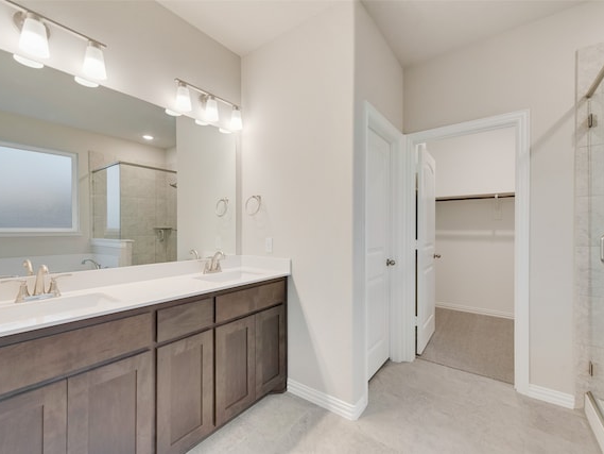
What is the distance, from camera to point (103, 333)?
3.86 ft

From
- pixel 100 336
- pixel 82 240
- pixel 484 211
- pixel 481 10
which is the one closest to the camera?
pixel 100 336

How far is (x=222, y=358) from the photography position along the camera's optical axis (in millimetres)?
1623

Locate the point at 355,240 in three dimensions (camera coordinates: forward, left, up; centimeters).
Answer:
(177, -35, -9)

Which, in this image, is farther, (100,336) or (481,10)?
(481,10)

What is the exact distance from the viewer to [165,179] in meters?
1.99

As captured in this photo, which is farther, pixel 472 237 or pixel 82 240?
pixel 472 237

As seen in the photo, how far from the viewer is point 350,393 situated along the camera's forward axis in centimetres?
176

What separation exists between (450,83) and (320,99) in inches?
51.3

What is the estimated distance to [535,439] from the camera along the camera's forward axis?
1.56 metres

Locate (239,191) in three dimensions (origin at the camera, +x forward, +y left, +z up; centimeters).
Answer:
(237, 54, 30)

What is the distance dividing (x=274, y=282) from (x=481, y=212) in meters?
3.34

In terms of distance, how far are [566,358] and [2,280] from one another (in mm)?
3367

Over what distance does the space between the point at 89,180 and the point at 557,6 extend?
3290 mm

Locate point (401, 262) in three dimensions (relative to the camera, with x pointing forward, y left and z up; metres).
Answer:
(2.47, -0.92, -0.32)

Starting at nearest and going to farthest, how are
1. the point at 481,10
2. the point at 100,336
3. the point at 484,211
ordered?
the point at 100,336
the point at 481,10
the point at 484,211

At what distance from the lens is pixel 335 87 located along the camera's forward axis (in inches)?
71.6

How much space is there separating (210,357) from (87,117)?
5.19 ft

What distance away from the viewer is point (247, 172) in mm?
2321

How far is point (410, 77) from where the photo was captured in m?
2.56

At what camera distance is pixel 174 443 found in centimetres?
140

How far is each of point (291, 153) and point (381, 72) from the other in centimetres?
99

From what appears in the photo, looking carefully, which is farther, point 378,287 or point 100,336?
point 378,287
